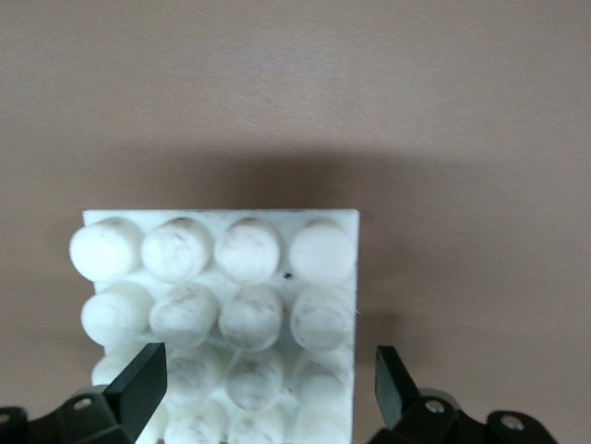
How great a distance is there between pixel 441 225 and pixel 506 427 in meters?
0.09

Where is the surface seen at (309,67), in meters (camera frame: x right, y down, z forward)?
(0.005, -0.067, 0.152)

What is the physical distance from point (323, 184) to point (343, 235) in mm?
29

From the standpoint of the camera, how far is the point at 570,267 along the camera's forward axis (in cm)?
16.7

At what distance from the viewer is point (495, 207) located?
16.2cm

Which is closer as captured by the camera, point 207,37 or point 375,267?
point 207,37

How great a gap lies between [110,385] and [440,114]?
0.16 metres

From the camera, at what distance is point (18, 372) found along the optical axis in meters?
0.20

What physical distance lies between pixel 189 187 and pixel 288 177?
47mm

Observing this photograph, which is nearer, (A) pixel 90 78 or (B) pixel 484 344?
(A) pixel 90 78

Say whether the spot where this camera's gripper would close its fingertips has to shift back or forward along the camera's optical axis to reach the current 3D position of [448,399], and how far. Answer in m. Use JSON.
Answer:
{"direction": "back", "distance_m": 0.056}

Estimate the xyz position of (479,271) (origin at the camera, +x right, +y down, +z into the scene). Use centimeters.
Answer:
(8.7, 2.3, 16.9)

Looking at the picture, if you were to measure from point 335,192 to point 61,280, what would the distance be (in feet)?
0.48

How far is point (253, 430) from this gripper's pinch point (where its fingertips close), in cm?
4.2

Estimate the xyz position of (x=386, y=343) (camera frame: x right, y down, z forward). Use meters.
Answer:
(0.045, 0.061, 0.181)

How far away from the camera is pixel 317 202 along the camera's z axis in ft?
0.55

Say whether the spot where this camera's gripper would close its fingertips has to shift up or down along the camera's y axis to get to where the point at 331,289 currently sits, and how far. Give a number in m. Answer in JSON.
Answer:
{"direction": "up", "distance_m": 0.031}

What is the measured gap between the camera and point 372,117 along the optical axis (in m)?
0.16

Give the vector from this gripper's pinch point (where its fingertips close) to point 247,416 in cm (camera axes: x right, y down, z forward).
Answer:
(-1.4, 3.4, 0.9)

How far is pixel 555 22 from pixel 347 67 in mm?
85

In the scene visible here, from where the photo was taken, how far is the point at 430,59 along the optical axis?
14.9cm

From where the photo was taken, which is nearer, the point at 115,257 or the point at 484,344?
the point at 115,257

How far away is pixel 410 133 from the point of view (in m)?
0.16

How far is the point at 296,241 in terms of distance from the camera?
0.15 m

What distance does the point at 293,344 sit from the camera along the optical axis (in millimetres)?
169
